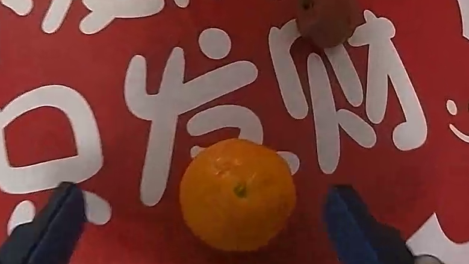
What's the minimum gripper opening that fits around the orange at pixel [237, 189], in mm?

39 millimeters

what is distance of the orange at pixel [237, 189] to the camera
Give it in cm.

The depth is 11.4 centimeters.

